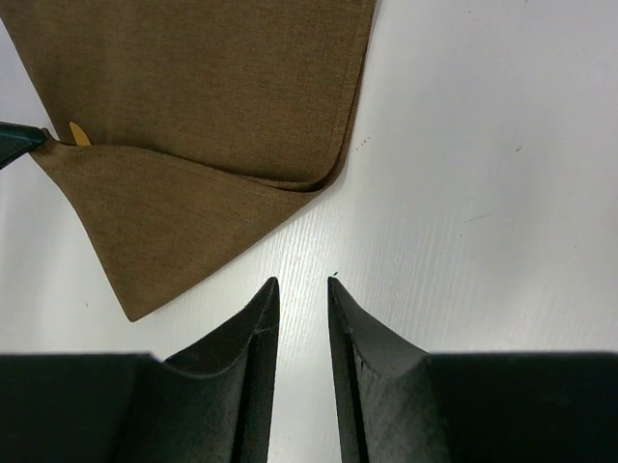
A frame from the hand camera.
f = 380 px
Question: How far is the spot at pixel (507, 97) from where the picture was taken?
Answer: Maybe 24.8 cm.

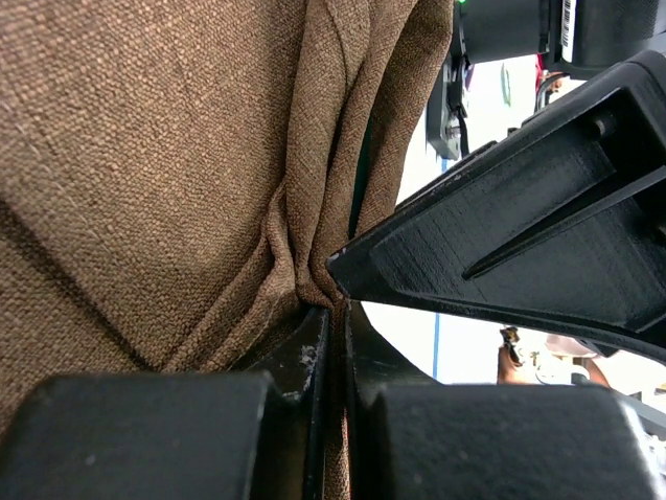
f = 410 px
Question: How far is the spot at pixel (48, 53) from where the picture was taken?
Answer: Maybe 6.7 cm.

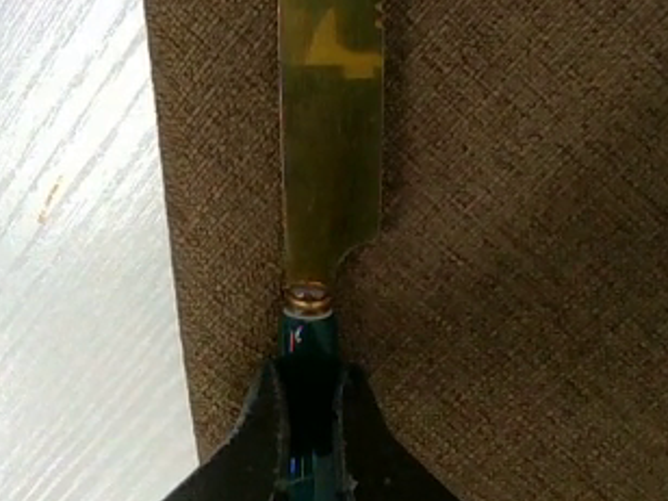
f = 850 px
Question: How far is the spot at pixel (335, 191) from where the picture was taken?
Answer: Maybe 13.6 cm.

